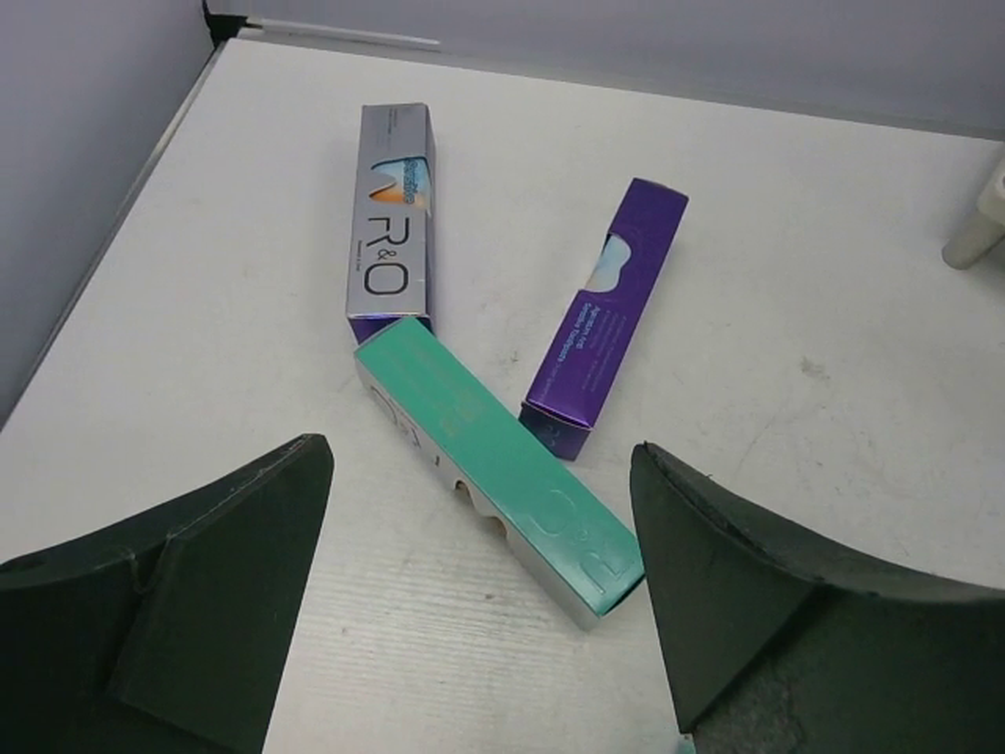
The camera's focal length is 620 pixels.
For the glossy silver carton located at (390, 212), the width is 1.9 inches.
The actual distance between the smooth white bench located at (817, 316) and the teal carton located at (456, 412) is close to 10.5 inches.
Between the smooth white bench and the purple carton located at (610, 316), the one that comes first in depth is the purple carton.
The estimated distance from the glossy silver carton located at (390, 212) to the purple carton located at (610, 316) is 6.1 inches.
